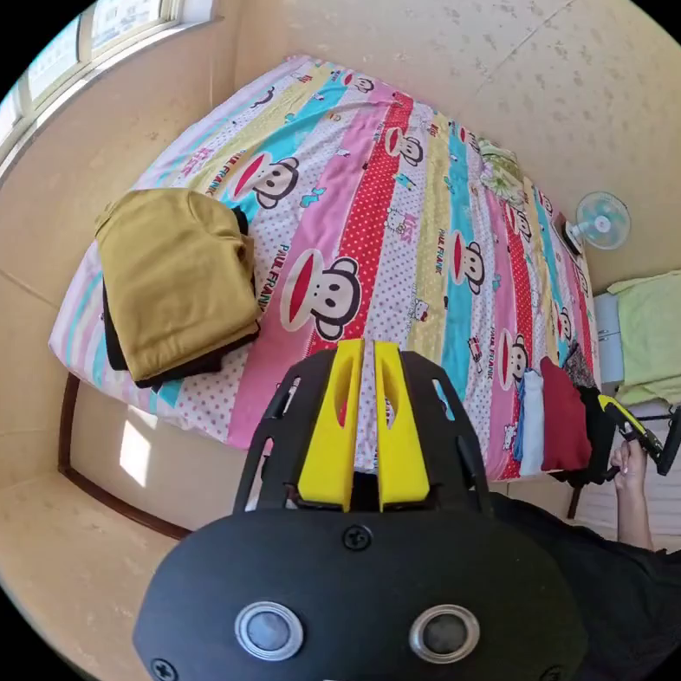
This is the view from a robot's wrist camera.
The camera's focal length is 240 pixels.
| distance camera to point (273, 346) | 46.9 centimeters |
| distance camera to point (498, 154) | 83.6 centimeters |
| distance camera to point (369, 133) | 66.9 centimeters |
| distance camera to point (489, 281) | 68.9 centimeters |
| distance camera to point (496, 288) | 69.3 centimeters |
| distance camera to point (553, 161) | 79.6 centimeters |
